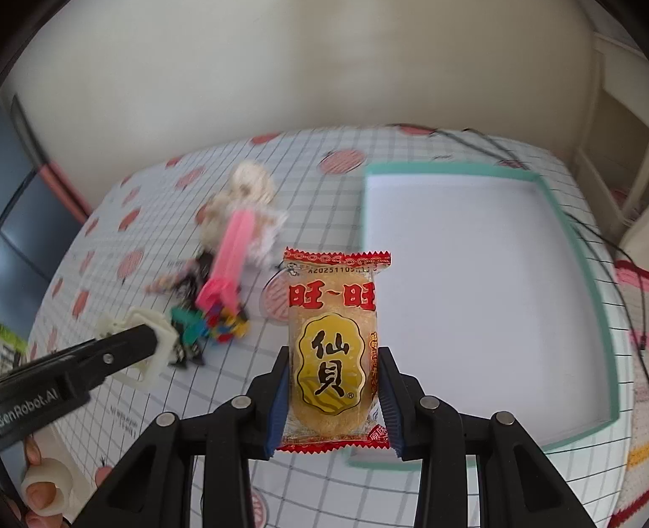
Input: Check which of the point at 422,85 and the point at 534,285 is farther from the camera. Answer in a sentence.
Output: Between the point at 422,85 and the point at 534,285, the more distant from the lens is the point at 422,85.
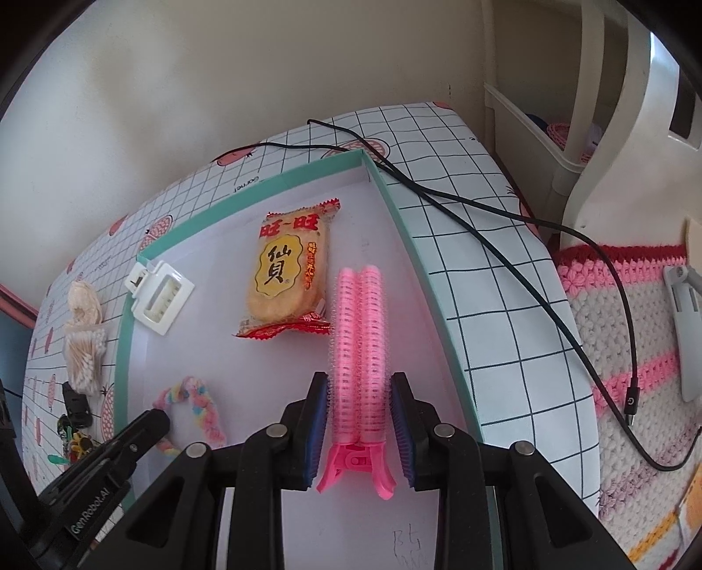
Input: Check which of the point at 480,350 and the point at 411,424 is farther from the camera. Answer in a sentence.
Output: Between the point at 480,350 and the point at 411,424, the more distant from the lens is the point at 480,350.
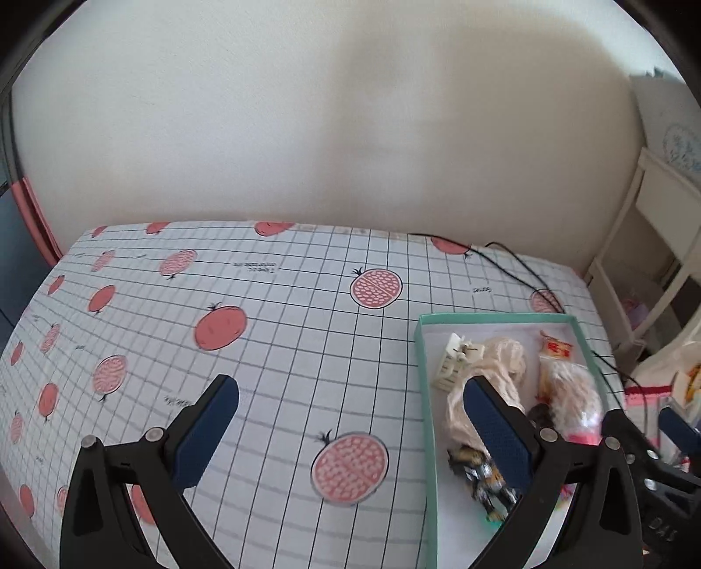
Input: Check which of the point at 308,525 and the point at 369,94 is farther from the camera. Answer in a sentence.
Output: Between the point at 308,525 and the point at 369,94, the more distant from the lens is the point at 369,94.
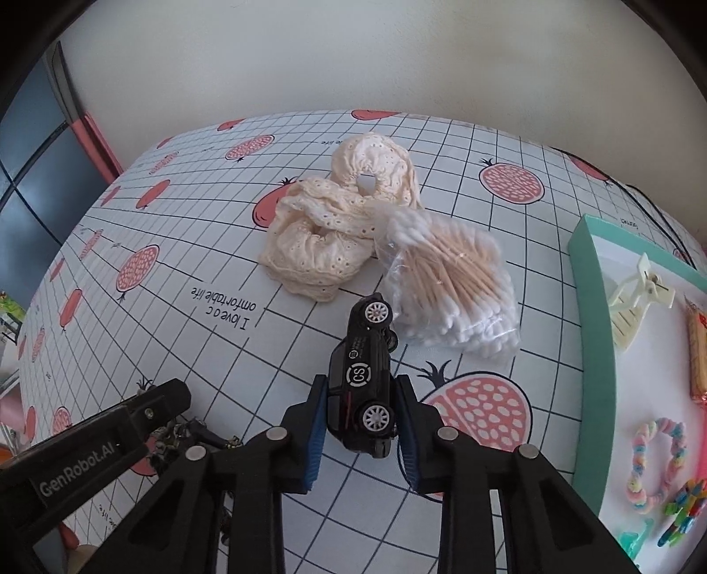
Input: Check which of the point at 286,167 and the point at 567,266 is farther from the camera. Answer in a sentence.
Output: Between the point at 286,167 and the point at 567,266, the more distant from the lens is the point at 286,167.
